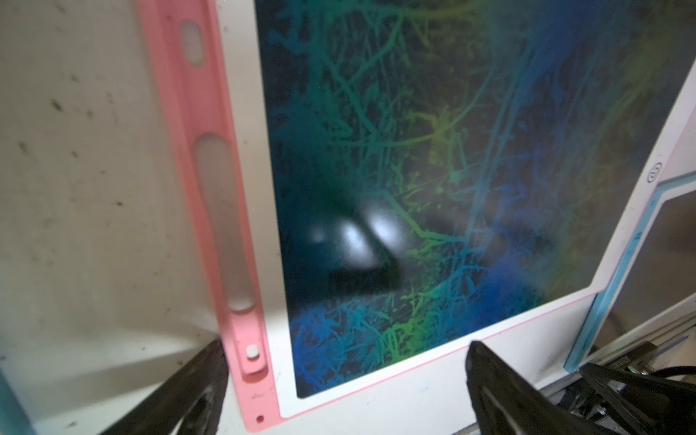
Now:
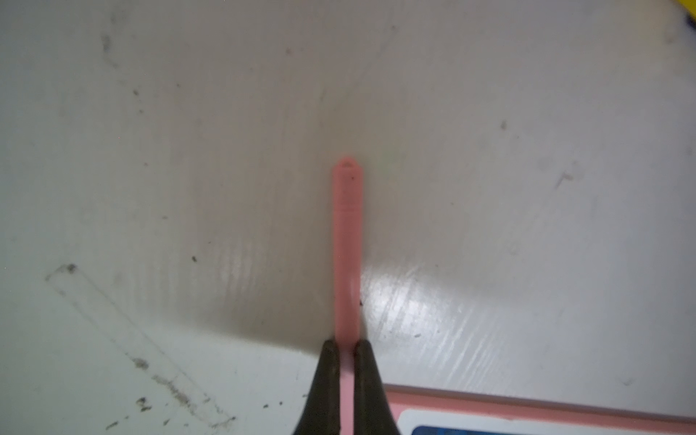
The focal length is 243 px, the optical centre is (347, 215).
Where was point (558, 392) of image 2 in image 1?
out of view
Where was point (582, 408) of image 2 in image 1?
out of view
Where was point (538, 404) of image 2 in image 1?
out of view
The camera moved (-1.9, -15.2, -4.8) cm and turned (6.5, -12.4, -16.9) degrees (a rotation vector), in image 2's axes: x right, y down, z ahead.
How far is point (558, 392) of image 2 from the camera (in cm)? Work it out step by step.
Same point in image 1: out of view, so can't triangulate
Depth by eye ≈ 11.2 cm
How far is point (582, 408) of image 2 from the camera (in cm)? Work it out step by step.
Same point in image 1: out of view, so can't triangulate
Depth by eye ≈ 11.6 cm
